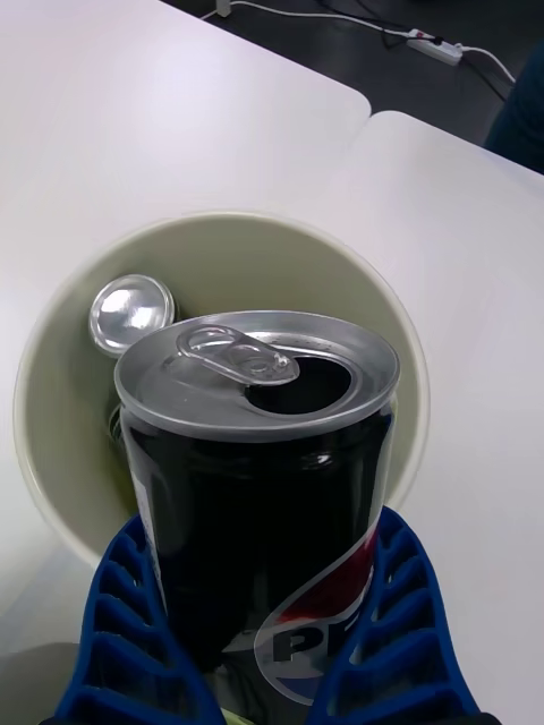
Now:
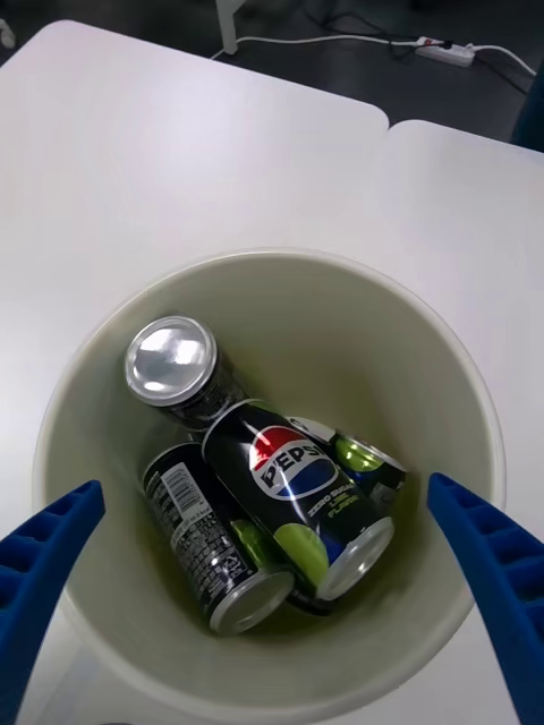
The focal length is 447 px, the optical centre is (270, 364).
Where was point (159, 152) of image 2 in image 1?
[141, 109]
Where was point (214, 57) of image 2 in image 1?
[206, 17]
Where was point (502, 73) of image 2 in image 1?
[486, 77]
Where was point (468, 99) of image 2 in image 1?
[452, 98]
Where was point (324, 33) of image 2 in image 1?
[320, 10]
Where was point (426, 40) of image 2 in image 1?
[418, 32]
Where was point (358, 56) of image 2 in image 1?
[351, 38]
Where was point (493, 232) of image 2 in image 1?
[453, 228]
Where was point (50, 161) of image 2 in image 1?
[27, 103]
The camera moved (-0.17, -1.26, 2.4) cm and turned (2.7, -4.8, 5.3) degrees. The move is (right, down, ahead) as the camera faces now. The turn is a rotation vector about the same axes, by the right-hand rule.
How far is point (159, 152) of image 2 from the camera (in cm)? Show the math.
Same point in image 1: (141, 109)
Lens distortion: small
Corrected for the turn = (141, 109) rotated by (-2.7, 4.8, -5.3) degrees = (162, 152)
Shift in x = 162 - 159 = 3 px, too small to triangulate
Depth: about 59.7 cm
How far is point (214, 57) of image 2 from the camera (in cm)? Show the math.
Same point in image 1: (206, 17)
Lens distortion: small
Corrected for the turn = (206, 17) rotated by (-2.7, 4.8, -5.3) degrees = (216, 58)
Shift in x = 216 - 214 = 2 px, too small to triangulate
Depth: about 201.0 cm
